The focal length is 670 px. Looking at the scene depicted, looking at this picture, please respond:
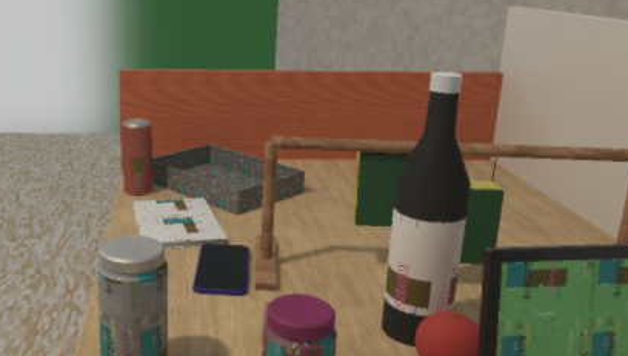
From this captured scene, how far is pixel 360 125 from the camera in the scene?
1.499 meters

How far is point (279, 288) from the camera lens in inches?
35.18

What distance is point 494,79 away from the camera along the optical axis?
1.526 m

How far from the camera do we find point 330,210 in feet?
3.926

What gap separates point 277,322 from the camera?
54.5 cm

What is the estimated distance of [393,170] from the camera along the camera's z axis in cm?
93.0

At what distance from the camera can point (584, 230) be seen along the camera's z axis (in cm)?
119.4

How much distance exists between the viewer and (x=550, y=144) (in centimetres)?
135.1

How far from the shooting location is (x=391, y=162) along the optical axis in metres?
0.926
